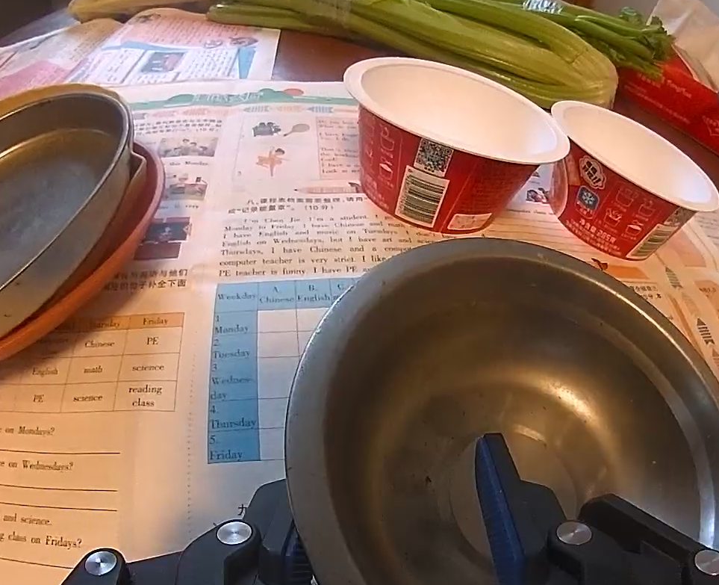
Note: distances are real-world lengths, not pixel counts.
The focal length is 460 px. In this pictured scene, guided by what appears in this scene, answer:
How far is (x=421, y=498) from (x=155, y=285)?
12.7cm

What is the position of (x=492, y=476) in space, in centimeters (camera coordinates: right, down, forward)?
(3.0, 4.2, 9.7)

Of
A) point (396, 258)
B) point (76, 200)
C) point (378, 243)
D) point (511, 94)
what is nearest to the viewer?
point (396, 258)

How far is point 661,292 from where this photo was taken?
0.21 meters

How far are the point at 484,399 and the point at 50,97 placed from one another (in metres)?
0.24

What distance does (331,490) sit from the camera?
8.7cm

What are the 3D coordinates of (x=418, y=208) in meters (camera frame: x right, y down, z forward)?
(0.025, -0.037, 0.200)

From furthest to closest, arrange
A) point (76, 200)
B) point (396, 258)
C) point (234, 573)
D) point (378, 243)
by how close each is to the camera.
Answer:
point (378, 243) → point (76, 200) → point (396, 258) → point (234, 573)

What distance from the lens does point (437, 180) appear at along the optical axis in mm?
183

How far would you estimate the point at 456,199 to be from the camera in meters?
0.19

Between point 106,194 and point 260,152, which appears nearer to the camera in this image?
point 106,194

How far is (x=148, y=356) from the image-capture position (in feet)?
0.50

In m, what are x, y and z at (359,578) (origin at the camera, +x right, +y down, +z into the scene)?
(-0.001, 0.053, 0.074)

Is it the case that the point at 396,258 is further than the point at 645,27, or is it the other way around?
the point at 645,27

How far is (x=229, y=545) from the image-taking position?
74 mm

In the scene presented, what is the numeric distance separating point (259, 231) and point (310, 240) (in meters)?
0.02

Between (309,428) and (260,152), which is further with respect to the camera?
(260,152)

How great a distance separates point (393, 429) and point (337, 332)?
4.2 cm

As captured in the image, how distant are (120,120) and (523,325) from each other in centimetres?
17.4

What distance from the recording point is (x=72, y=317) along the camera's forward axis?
0.518ft

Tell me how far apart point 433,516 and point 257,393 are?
0.07m

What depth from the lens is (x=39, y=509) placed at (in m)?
0.11

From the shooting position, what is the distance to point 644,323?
0.462 feet
